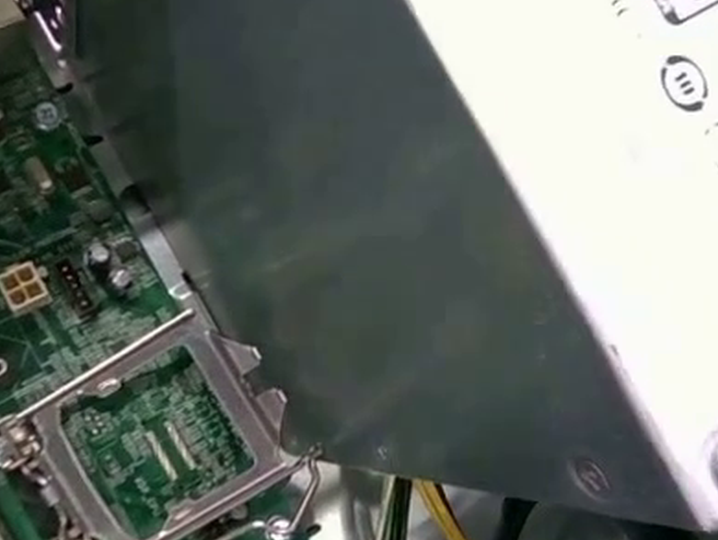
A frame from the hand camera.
Can you tell if the surface at x=595, y=236 is more than 40 mm away from the camera?

Yes

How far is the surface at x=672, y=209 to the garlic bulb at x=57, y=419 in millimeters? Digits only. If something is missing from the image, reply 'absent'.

absent

Given 100 mm, is the big grey power supply at x=509, y=129 nearer the camera than that? If something is missing from the image, reply 'absent'.

Yes

